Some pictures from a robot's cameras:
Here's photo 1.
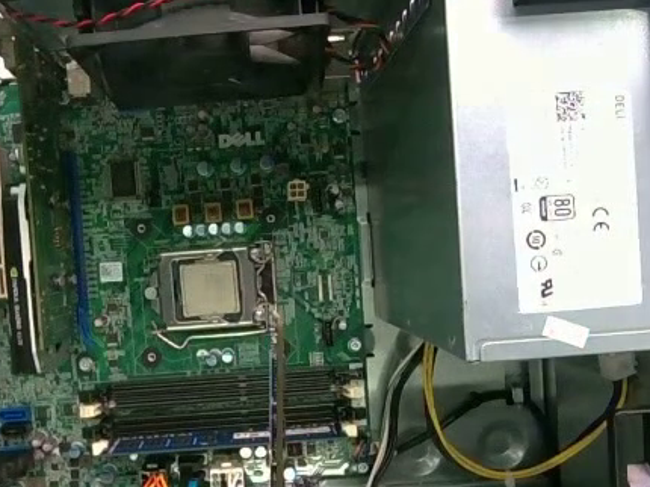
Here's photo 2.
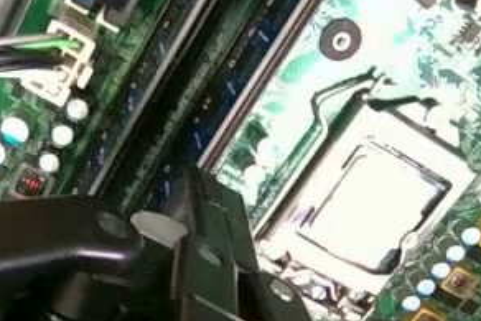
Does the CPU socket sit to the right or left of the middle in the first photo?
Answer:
Left
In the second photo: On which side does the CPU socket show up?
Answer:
Right
